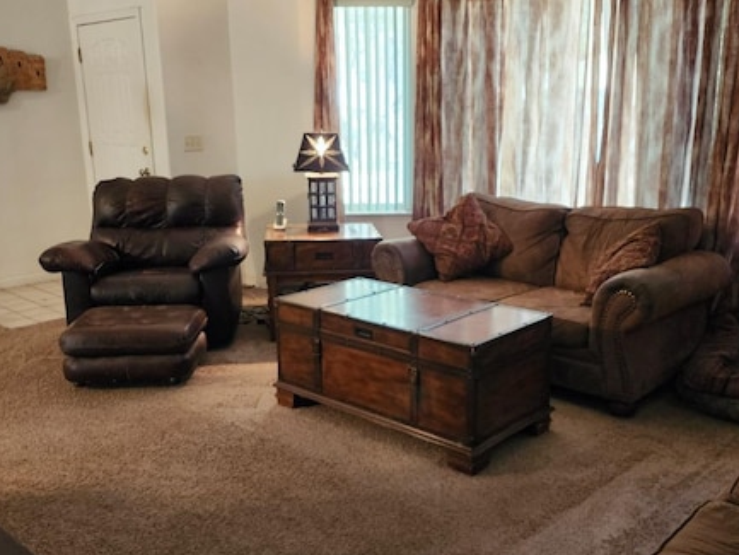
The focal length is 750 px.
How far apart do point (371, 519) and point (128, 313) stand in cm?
201

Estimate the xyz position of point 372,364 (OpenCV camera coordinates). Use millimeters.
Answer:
(15, 373, 3201)

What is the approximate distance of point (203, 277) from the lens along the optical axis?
14.0 ft

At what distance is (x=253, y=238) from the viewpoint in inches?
229

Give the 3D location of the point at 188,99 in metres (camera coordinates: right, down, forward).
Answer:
(-1.31, -1.29, 5.53)

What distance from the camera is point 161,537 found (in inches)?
99.5

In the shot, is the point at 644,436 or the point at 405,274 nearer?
the point at 644,436

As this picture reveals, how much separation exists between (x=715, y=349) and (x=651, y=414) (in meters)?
0.48

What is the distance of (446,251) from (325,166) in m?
1.02

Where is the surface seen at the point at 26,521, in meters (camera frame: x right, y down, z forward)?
(-1.20, 0.85, 2.64)

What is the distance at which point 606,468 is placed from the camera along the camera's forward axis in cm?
295

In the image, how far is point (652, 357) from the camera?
11.4 feet

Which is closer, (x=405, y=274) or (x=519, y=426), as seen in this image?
(x=519, y=426)

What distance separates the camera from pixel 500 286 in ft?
13.7

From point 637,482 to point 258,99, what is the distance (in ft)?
13.0

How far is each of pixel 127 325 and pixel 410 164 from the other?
2486 mm

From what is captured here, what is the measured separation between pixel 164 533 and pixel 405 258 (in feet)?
6.99

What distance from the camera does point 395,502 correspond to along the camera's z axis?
272 centimetres

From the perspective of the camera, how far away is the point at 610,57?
169 inches

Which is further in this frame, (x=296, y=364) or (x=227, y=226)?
(x=227, y=226)

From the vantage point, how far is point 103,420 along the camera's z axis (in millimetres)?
3482

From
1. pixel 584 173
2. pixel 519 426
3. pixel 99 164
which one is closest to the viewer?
pixel 519 426

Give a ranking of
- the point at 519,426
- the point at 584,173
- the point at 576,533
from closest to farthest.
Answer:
1. the point at 576,533
2. the point at 519,426
3. the point at 584,173
